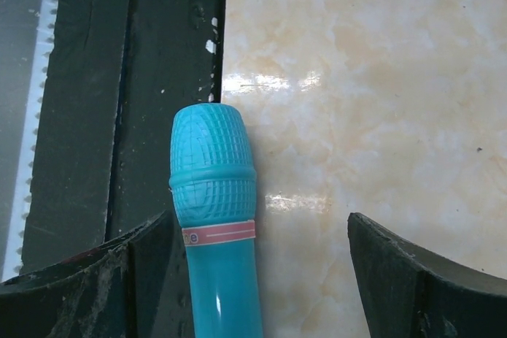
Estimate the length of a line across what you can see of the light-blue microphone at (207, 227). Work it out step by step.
Physical size ≈ 3.5 cm
Edge pixels: (182, 229), (254, 225)
Size in the image = sqrt((254 - 182)^2 + (229 - 225)^2) = 72 px
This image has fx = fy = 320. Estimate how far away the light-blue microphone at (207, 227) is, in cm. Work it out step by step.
Distance = focal length * physical size / size in the image = 320 * 3.5 / 72 = 15.6 cm
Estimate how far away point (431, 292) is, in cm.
7.6
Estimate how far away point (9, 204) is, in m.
0.199
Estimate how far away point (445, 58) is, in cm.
19.0
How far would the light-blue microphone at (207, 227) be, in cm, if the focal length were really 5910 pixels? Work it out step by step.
Distance = focal length * physical size / size in the image = 5910 * 3.5 / 72 = 287.3 cm
